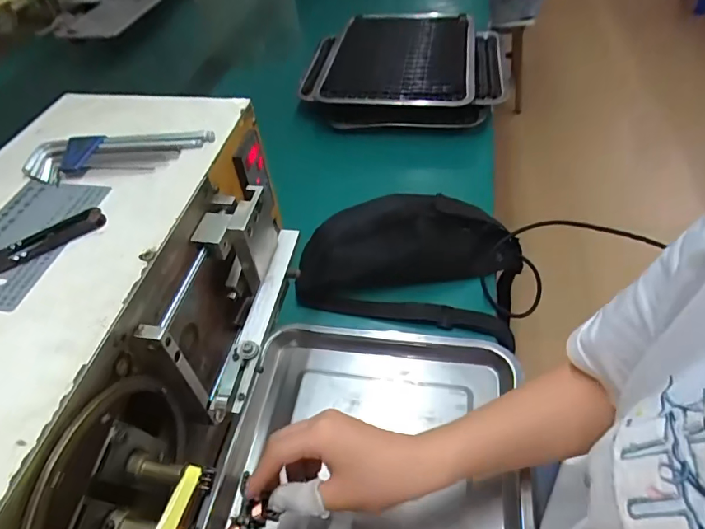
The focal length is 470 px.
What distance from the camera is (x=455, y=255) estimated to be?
608 mm

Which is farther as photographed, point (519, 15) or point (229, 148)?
point (519, 15)

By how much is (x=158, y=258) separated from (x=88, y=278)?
0.153 feet

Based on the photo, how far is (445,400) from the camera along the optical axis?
1.633ft

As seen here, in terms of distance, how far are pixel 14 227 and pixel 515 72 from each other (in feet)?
7.528

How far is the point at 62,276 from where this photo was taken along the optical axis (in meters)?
0.324

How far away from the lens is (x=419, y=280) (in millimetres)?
611

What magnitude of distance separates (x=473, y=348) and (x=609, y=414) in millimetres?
169

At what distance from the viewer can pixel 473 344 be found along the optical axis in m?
0.523

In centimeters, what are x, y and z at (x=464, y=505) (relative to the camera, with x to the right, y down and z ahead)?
(10.7, 23.1, 45.0)

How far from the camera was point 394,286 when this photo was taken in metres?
0.605

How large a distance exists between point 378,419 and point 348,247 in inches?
8.26

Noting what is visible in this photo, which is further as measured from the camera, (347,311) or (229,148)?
(347,311)

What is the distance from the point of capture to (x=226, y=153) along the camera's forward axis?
0.433 metres

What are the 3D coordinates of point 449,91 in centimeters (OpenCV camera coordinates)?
(16.6, -29.7, 80.4)

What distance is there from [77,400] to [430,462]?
0.240 m

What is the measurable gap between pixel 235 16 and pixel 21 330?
0.982m

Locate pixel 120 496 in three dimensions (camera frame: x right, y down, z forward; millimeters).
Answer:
(-150, 150, 303)

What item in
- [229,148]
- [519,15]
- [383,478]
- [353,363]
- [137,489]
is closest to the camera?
[137,489]

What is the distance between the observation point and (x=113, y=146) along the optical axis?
1.359 ft

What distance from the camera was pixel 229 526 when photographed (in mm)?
421

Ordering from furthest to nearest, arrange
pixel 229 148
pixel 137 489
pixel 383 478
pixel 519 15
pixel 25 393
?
pixel 519 15 > pixel 229 148 > pixel 383 478 > pixel 137 489 > pixel 25 393
